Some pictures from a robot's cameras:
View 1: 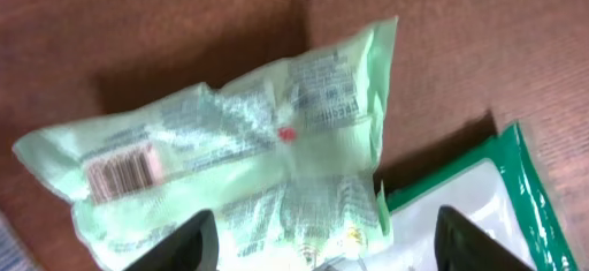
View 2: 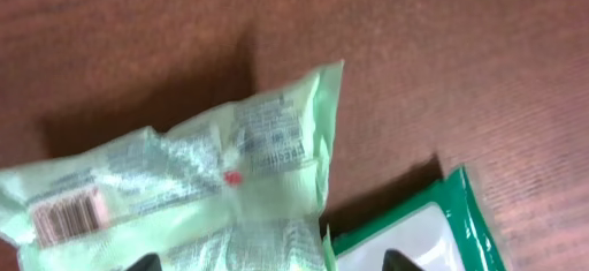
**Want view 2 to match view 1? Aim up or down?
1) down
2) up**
1

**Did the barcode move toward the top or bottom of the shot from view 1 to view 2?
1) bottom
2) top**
1

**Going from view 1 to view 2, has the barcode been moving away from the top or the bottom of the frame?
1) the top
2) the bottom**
1

